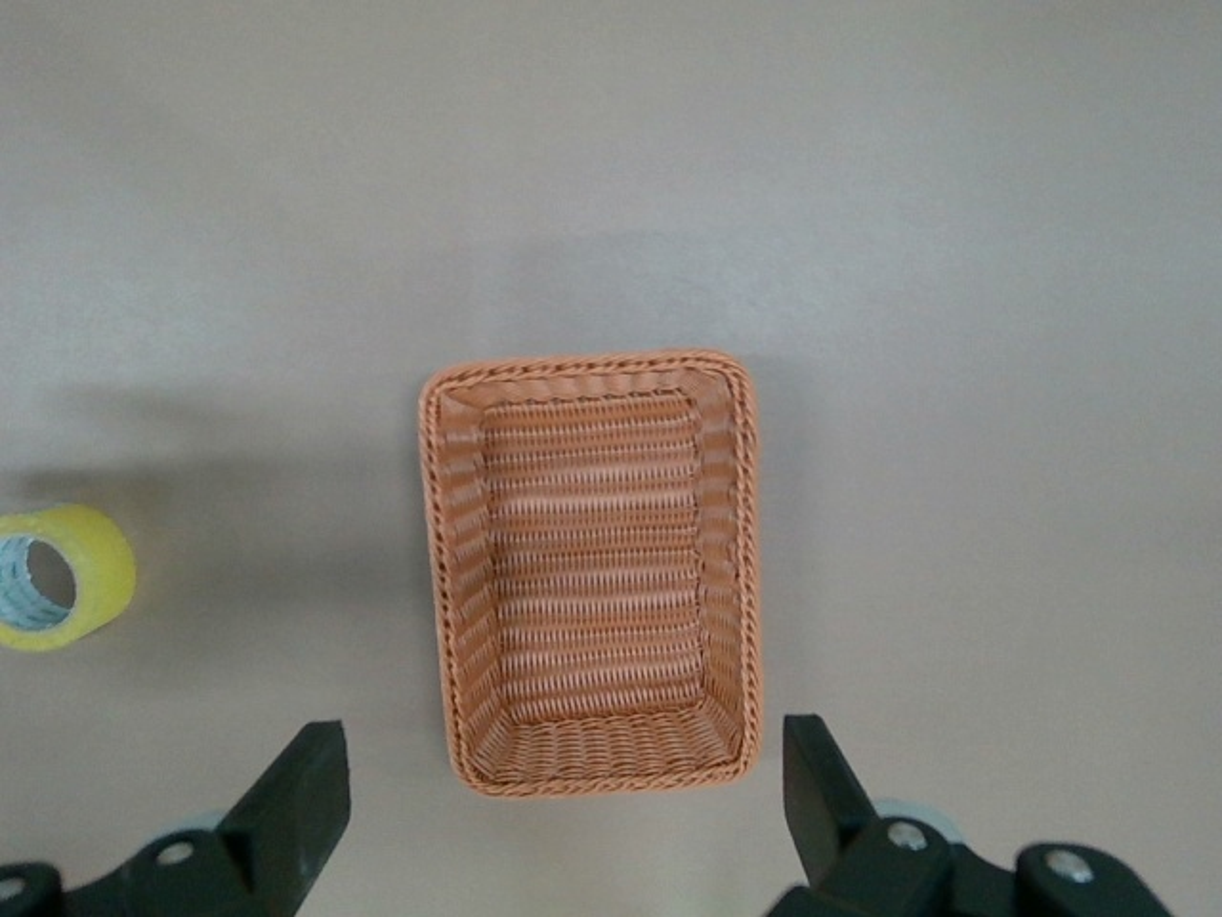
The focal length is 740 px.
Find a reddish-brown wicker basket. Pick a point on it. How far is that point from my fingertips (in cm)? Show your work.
Where the fingertips would meet: at (567, 730), depth ~ 16.4 cm
Reddish-brown wicker basket: at (592, 478), depth ~ 60.2 cm
Ahead = object depth - fingertip depth = 60.2 - 16.4 = 43.8 cm
Right of the fingertips ~ -0.8 cm
Down from the fingertips ~ -4.6 cm
Straight-line distance = sqrt(ahead**2 + right**2 + down**2) = sqrt(43.8**2 + (-0.8)**2 + (-4.6)**2) = 44.0 cm
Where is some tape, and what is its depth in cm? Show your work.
Location: (41, 619)
Edge pixels: (67, 505), (67, 642)
Apparent size = 642 - 505 = 137 px
Real size ~ 10.9 cm
Depth = focal length * real size / apparent size = 740 * 10.9 / 137 = 58.9 cm
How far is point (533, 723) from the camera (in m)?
0.632
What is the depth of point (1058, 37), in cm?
55.9
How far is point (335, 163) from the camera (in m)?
0.569
